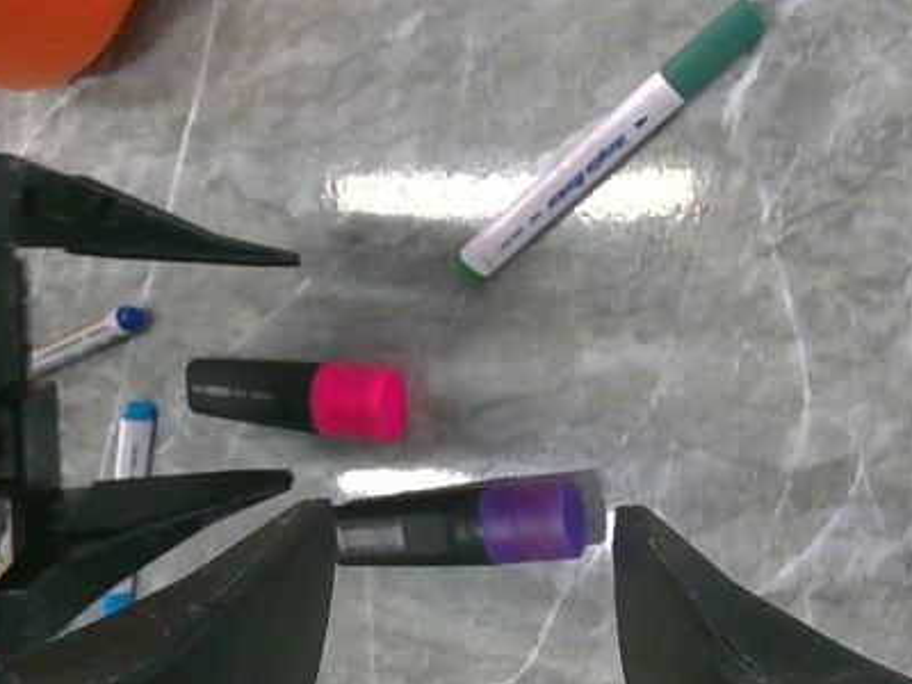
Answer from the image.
If the picture were reflected across its vertical centre line, is the blue marker at x=135, y=422 then to the right or left of the pink-tipped black marker at x=324, y=400? Answer: Right
Of the green cap at x=739, y=28 or the pink-tipped black marker at x=324, y=400, which would a right-moving sweep hit last? Answer: The green cap
Moving leftward in the image from the blue marker at x=135, y=422, is the gripper heading toward or away from the green cap at x=739, y=28? Answer: Away from
